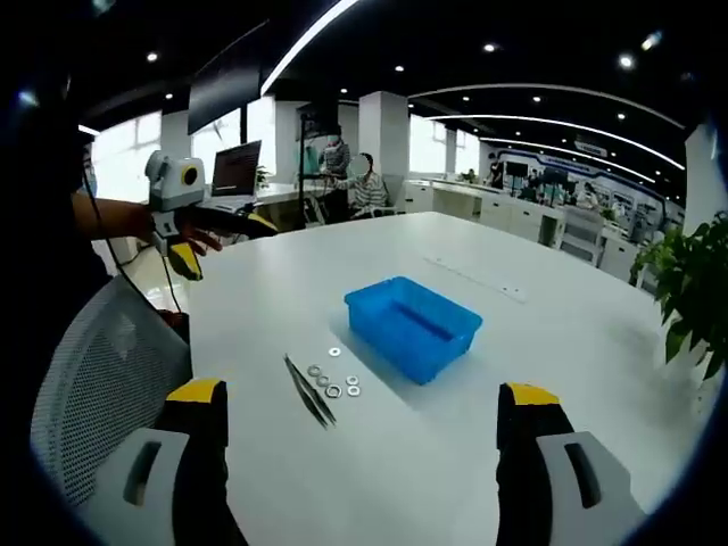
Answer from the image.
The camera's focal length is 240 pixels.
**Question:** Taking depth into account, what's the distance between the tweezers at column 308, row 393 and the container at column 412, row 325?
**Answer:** The 3D distance between the tweezers at column 308, row 393 and the container at column 412, row 325 comes to 19.1 cm.

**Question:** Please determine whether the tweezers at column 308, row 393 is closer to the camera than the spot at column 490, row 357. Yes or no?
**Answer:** Yes.

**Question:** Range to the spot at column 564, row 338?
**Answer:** The spot at column 564, row 338 sits 31.4 cm from the camera.

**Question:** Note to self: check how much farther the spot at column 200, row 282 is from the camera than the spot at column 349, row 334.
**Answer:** Subtracting the depth of the spot at column 349, row 334 from that of the spot at column 200, row 282 gives 13.2 cm.

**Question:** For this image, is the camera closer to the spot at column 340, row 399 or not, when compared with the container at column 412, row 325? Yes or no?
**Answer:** Yes.

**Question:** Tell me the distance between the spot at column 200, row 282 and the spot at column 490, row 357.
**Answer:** The segment joining the spot at column 200, row 282 and the spot at column 490, row 357 has a length of 61.5 cm.

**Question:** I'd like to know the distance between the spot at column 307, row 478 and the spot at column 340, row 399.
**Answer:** The spot at column 340, row 399 lies at a distance from the spot at column 307, row 478 of about 10.2 cm.

